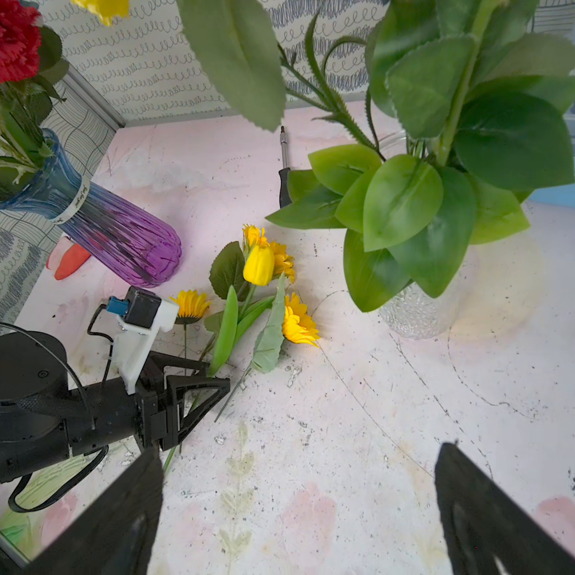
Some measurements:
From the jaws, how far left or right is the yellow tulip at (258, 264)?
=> Left: 4.4 cm.
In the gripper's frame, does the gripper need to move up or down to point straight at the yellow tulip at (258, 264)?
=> Down.
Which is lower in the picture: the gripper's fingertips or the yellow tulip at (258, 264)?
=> The gripper's fingertips.
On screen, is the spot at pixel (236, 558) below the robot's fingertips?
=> Yes.
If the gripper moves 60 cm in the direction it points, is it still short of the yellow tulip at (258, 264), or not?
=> No.
